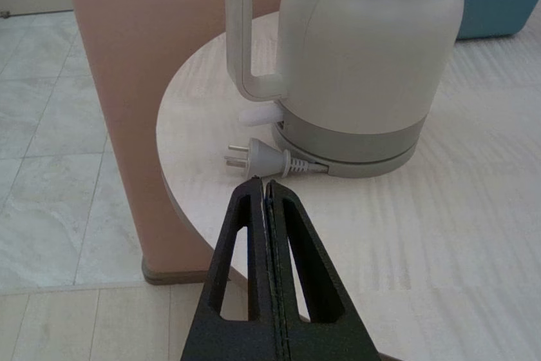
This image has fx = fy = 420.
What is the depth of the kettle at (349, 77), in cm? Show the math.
Actual size ≈ 16.6 cm
Edge pixels: (230, 77), (441, 77)
Apparent size = 441 − 230 = 211 px
Depth = focal length × actual size ÷ apparent size = 420 × 16.6 ÷ 211 = 33.0 cm
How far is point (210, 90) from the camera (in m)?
0.477
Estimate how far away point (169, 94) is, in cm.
47.4
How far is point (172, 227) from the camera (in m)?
1.015
